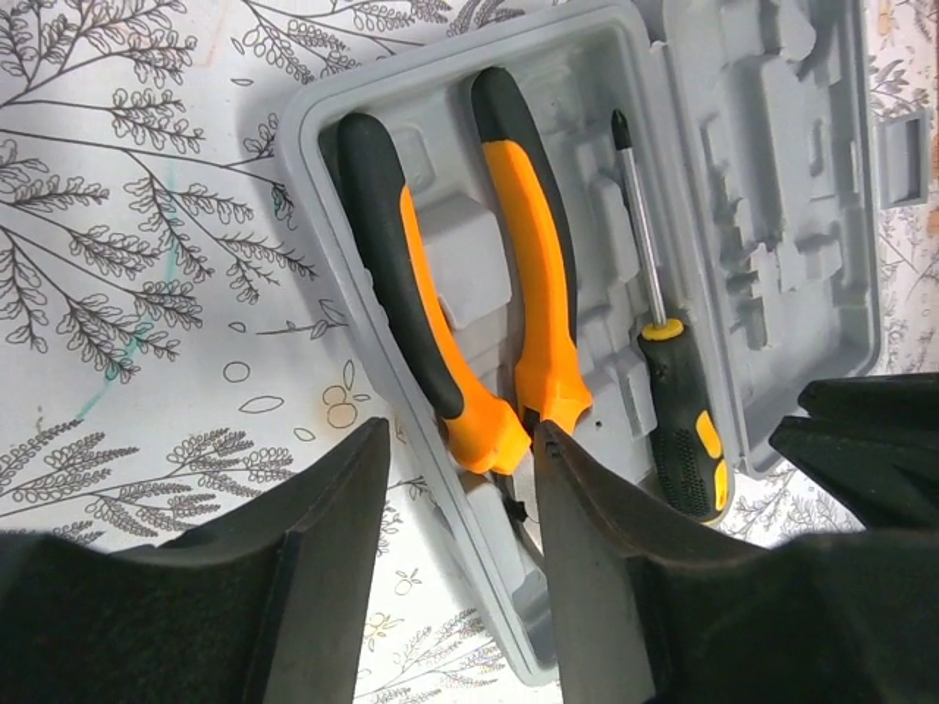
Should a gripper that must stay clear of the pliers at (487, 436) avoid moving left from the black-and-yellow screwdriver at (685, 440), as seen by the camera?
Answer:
yes
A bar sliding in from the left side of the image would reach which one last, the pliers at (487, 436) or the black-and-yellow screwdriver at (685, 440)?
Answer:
the black-and-yellow screwdriver
